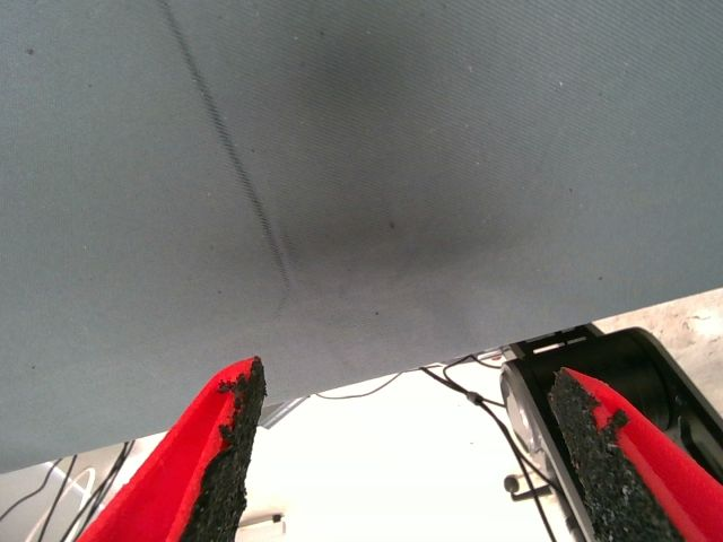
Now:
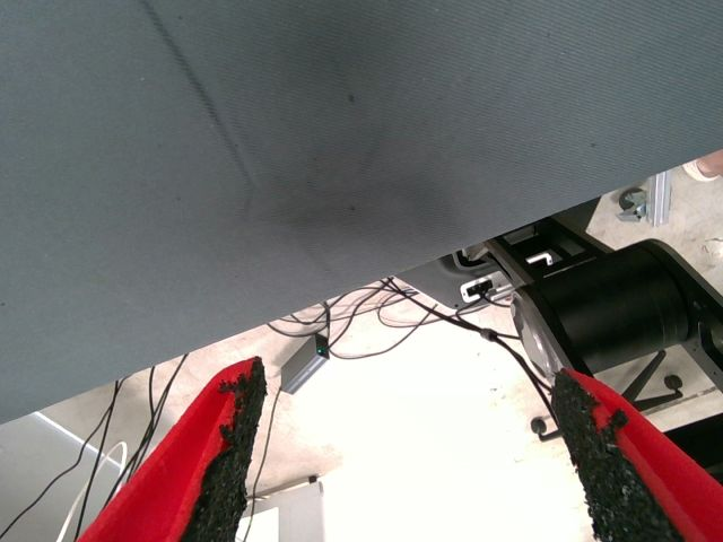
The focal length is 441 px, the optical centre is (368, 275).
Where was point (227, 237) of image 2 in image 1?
[258, 328]
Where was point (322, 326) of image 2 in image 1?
hidden
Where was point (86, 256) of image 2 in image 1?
[123, 333]
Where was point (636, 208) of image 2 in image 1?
hidden
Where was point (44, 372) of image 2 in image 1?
[57, 430]
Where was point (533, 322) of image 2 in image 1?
[521, 397]
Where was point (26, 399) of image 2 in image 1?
[33, 453]
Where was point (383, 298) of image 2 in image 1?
hidden
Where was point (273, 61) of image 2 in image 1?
[328, 190]
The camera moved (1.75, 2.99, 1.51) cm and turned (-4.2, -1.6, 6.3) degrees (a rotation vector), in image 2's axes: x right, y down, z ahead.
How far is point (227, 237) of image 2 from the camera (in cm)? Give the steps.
Match in image 1: (258, 328)
Lens distortion: small
Corrected for the turn = (258, 328) rotated by (4.2, 1.6, -6.3) degrees = (276, 306)
Parallax in y = 306 - 237 = 69 px
Pixels from centre = 306 - 275 = 31 px
Depth = (focal length × move down - pixels from centre × move ahead) / parallax = (441 × 2.99 - 31 × 1.51) / 69 = (1318.59 - 46.81) / 69 = 1271.78 / 69 = 18.4 cm
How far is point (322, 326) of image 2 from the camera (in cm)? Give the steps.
Match in image 1: hidden, so can't triangulate
Depth ≈ 139.0 cm
